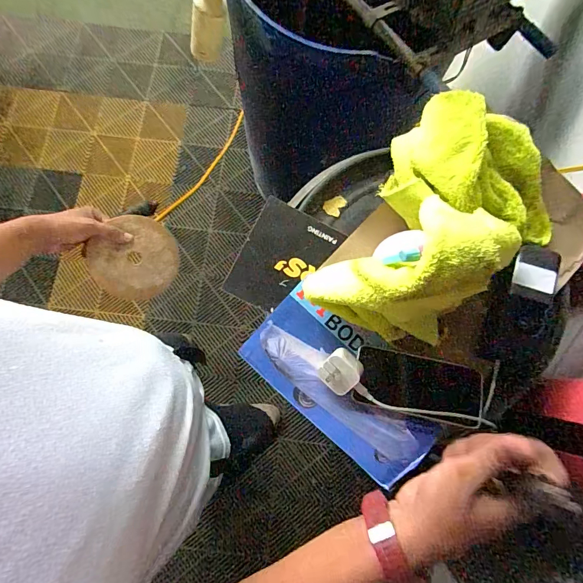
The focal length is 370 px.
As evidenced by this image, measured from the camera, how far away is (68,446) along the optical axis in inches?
9.90

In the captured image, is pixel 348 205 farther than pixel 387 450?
Yes

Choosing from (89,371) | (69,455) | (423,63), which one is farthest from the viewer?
(423,63)

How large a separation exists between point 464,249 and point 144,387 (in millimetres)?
336

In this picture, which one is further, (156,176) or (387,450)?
(156,176)

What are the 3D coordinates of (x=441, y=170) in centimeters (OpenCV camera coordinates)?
(18.6, -15.0, 46.4)

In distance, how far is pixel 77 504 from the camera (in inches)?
9.00

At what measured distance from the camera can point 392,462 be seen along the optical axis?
0.47 meters

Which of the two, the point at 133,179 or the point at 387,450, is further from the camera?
the point at 133,179

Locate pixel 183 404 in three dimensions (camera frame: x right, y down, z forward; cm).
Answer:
(-12.7, 13.2, 43.8)

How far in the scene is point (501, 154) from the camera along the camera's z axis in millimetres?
488

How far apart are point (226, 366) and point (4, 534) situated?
1293 mm

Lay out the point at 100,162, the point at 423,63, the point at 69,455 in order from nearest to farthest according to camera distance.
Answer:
the point at 69,455 → the point at 423,63 → the point at 100,162

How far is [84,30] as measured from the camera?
1724mm

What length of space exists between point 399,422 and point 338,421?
80 millimetres

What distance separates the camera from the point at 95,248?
0.62m

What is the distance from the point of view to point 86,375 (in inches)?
12.65

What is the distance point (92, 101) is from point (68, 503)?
6.274 feet

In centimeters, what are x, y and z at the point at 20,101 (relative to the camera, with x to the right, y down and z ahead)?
(-118.0, -82.6, 162.7)

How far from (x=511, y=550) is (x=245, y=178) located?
1484mm

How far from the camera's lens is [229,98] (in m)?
1.68

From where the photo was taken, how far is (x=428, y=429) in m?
0.48

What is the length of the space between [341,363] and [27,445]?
32.8cm
